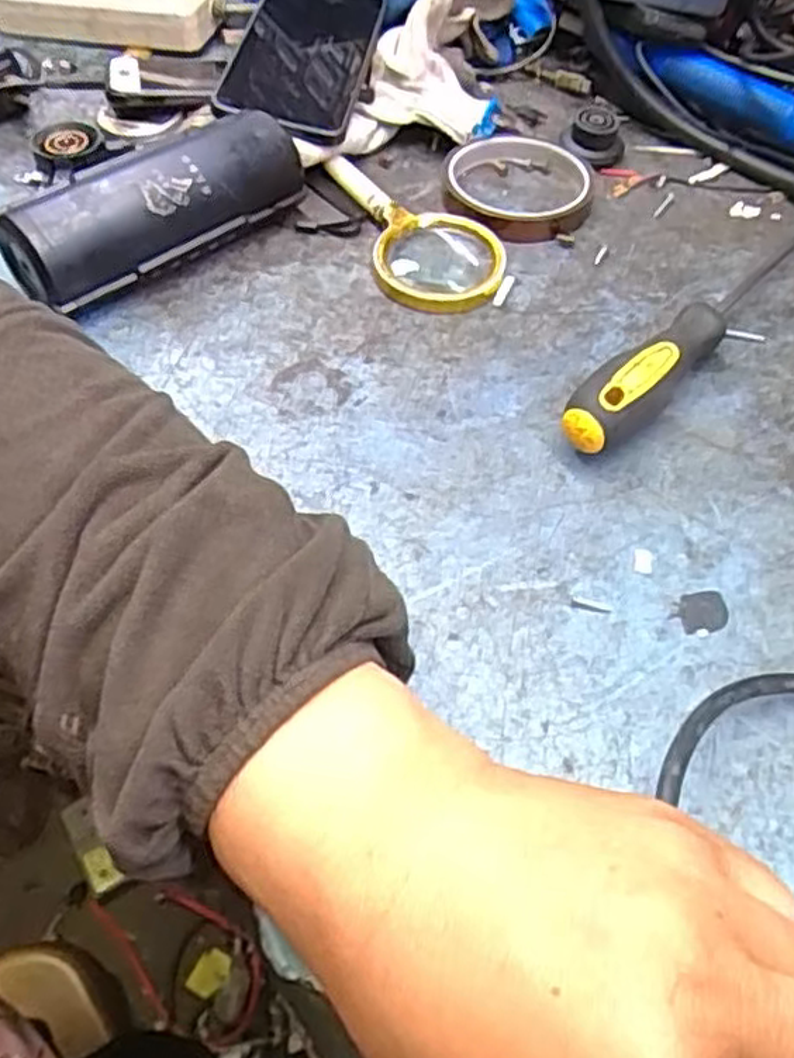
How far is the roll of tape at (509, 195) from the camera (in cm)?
52.4
